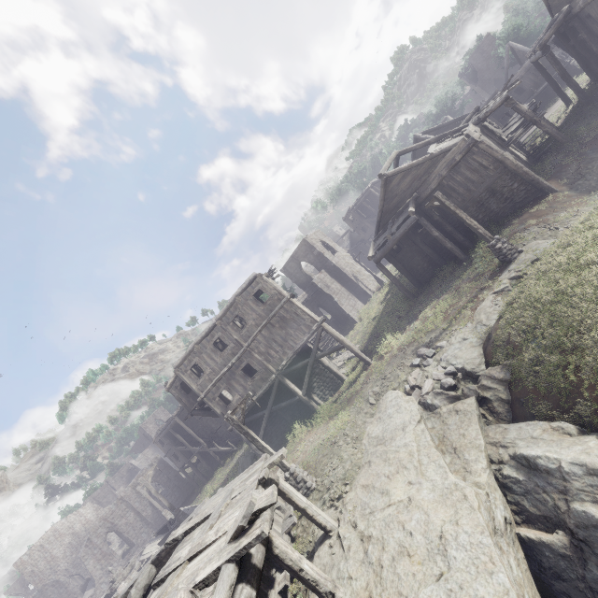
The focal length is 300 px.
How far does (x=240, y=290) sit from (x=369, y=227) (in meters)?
34.8

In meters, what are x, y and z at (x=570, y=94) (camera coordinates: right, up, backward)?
(23.99, 18.04, -26.42)

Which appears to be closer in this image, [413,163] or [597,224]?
[597,224]

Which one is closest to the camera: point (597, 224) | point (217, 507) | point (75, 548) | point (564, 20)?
point (217, 507)

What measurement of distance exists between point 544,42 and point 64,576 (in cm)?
8793

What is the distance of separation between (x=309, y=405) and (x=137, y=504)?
3751 centimetres

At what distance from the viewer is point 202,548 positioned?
6500mm

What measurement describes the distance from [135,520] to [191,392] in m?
32.0

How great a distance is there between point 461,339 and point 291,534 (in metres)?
10.4

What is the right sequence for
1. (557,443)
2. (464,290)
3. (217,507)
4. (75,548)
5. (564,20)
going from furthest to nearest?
(75,548) > (564,20) > (464,290) > (217,507) > (557,443)

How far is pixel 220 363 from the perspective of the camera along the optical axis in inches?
822

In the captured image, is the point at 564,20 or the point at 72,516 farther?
the point at 72,516

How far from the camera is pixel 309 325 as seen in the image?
68.6 feet

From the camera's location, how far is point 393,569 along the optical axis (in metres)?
6.54

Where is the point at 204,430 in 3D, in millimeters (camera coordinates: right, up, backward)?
(-13272, -18372, -41844)

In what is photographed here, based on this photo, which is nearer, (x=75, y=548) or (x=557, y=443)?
(x=557, y=443)

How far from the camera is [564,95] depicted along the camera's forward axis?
82.7 feet

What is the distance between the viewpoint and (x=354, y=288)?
37.9m

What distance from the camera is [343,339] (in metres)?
20.7

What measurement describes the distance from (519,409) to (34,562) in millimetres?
73266

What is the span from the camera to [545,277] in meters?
10.0

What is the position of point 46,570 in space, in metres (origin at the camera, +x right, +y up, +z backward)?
(-40.39, -43.38, -47.78)

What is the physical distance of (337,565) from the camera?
25.8 feet
